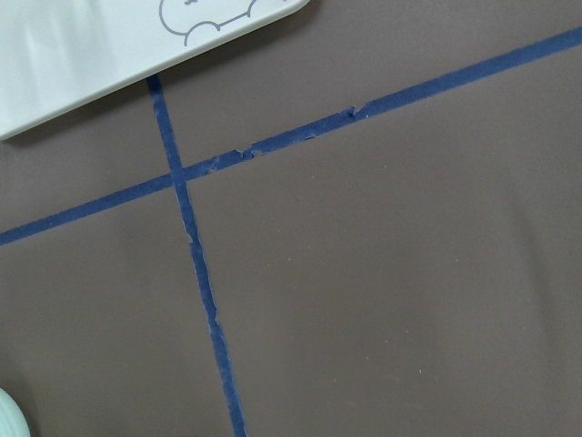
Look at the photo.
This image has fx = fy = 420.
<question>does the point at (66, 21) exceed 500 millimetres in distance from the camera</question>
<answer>No.</answer>
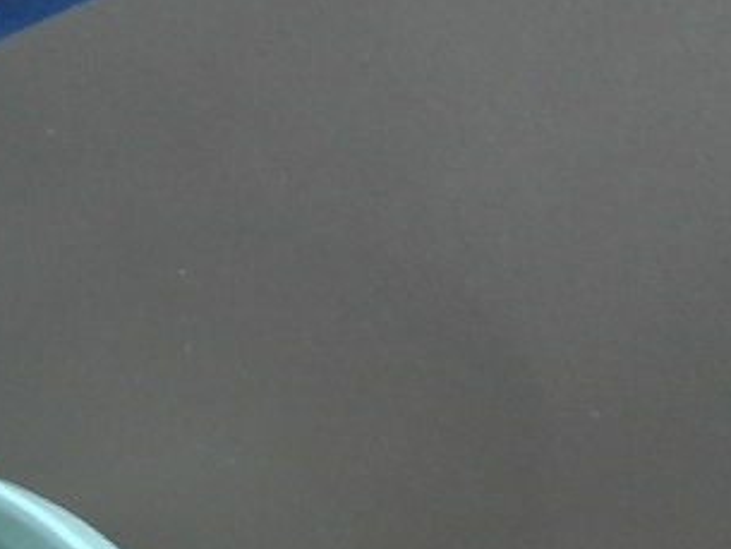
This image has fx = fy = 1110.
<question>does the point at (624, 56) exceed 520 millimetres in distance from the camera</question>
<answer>No.</answer>
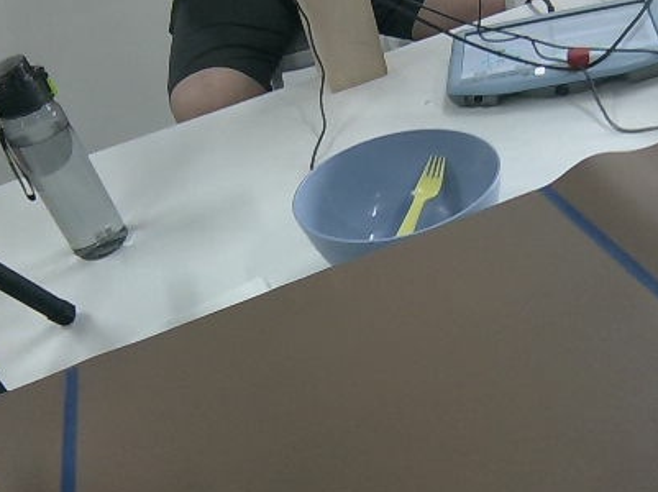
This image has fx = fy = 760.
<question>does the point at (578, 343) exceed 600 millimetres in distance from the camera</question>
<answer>No.</answer>
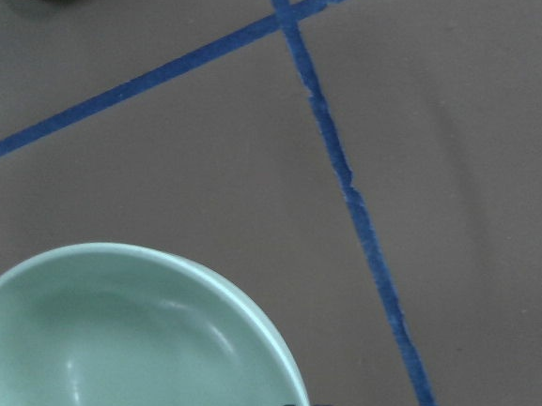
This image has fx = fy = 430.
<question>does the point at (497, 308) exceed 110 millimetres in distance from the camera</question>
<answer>Yes.</answer>
